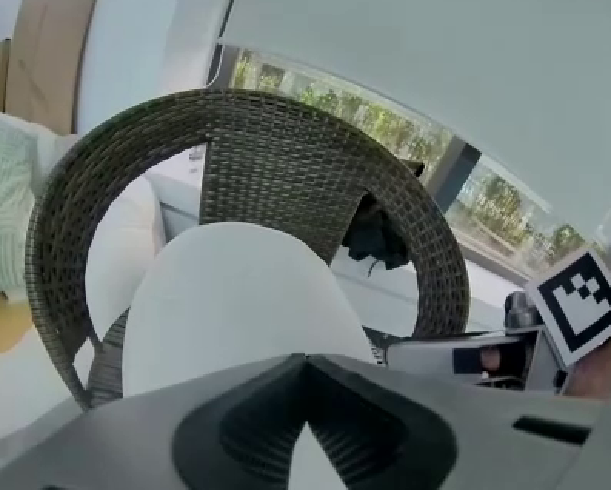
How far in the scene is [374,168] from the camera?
0.397 metres

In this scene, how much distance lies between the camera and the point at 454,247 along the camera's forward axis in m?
0.338

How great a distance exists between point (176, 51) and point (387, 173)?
2.090 ft

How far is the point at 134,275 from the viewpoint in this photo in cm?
41.2

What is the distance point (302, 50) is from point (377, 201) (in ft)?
1.779

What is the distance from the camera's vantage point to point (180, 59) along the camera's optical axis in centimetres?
50.5

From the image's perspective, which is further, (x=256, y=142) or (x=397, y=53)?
(x=397, y=53)

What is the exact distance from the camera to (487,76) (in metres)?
0.509

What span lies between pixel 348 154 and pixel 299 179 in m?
0.100

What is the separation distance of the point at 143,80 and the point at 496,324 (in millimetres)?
1500

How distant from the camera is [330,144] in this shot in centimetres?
39.4

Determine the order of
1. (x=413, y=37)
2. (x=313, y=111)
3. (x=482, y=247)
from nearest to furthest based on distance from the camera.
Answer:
1. (x=313, y=111)
2. (x=413, y=37)
3. (x=482, y=247)

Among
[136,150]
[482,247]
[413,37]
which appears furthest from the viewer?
[482,247]

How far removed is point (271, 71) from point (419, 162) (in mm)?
710

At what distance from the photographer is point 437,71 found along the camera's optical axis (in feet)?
1.765

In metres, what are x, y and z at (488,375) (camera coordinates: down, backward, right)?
(0.106, -0.145, 0.148)

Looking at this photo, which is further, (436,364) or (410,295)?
(410,295)

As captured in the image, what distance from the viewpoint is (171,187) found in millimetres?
626

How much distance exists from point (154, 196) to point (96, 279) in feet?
1.022

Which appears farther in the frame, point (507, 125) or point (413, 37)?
point (507, 125)

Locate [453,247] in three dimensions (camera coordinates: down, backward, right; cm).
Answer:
(0.4, -33.9, 23.9)

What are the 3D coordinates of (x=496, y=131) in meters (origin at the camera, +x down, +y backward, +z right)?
(-0.369, -0.585, 0.619)

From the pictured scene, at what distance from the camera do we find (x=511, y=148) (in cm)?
59.8
